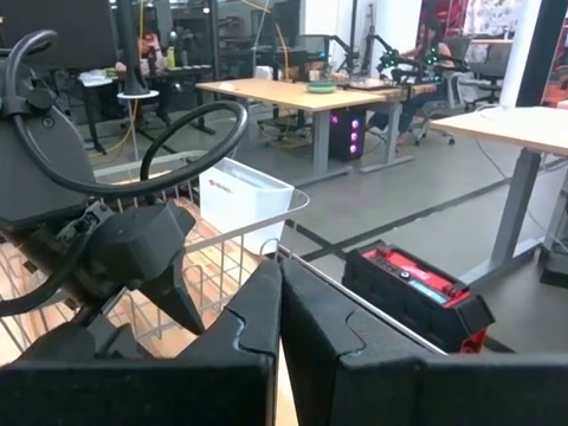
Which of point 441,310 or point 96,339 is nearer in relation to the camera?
point 96,339

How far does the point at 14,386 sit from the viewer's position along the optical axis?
33mm

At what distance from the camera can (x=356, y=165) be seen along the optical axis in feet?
11.743

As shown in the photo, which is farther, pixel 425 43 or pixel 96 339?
pixel 425 43

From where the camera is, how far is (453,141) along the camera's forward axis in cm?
433.4

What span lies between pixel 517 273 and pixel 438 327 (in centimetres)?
105.8

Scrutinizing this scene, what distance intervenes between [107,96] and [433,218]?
141.77 inches

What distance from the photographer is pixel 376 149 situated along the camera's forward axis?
13.018 ft

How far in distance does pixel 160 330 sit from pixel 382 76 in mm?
3474

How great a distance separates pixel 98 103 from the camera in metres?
4.157

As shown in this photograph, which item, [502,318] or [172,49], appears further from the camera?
[172,49]

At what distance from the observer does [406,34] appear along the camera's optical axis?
4.281 m

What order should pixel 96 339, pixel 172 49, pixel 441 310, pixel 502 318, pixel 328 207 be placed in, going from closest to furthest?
pixel 96 339 < pixel 441 310 < pixel 502 318 < pixel 328 207 < pixel 172 49

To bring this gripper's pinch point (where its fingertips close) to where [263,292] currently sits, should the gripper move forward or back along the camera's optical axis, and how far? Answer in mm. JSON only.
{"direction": "back", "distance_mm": 28}

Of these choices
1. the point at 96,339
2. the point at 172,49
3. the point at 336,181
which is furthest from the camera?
the point at 172,49

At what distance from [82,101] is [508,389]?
4909 millimetres

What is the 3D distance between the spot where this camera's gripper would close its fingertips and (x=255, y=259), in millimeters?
498

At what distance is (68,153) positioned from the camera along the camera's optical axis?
209mm

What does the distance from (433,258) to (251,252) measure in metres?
1.811

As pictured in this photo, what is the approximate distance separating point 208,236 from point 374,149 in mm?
3512

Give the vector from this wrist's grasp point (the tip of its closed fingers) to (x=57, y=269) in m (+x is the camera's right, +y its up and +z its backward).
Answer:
(-0.152, -0.020, -0.134)

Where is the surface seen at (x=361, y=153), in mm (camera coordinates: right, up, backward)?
(714, 559, -3657)

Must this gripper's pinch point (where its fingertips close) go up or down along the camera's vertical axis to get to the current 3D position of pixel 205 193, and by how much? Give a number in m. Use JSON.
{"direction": "up", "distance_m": 0.050}

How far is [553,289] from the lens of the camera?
6.369ft

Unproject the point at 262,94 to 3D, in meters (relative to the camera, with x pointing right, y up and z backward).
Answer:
(-0.191, 1.011, -3.257)

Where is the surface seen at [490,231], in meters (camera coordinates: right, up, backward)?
(1.260, -0.111, -2.459)

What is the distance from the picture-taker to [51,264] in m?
0.252
